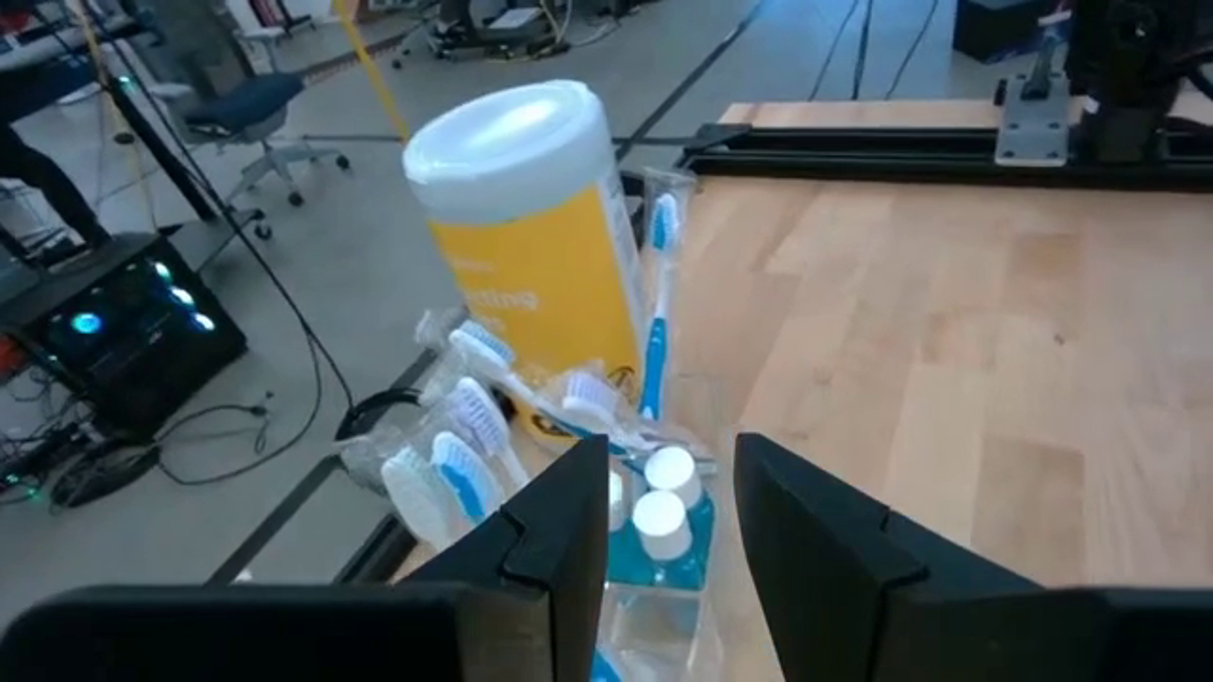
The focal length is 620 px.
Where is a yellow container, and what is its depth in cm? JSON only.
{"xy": [512, 173], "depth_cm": 27.6}
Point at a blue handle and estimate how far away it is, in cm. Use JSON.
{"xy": [654, 357], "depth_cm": 33.4}
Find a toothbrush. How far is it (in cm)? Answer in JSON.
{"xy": [465, 472], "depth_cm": 19.8}
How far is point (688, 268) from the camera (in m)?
0.538
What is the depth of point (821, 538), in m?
0.071
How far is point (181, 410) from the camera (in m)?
2.041
